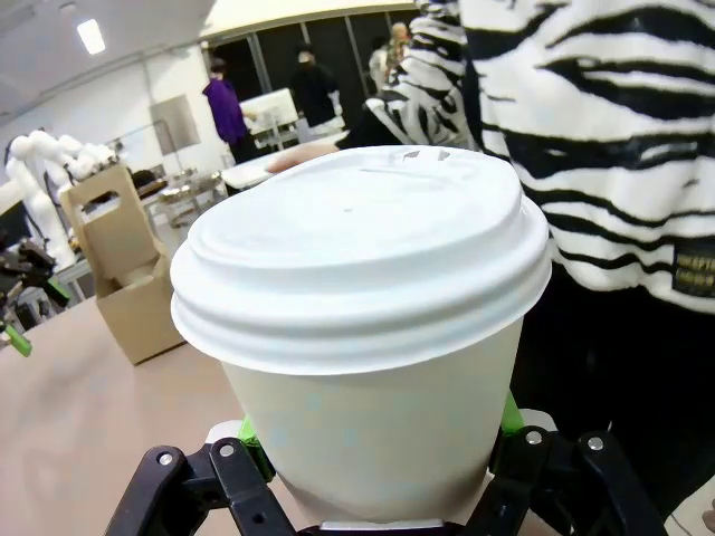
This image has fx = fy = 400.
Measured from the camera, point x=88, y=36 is two hundred eighty-eight centimetres away.
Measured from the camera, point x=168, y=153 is five hundred seven centimetres away.
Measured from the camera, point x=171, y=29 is three hundred ninety-six centimetres away.
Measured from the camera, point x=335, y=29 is five hundred fifty-three centimetres away.
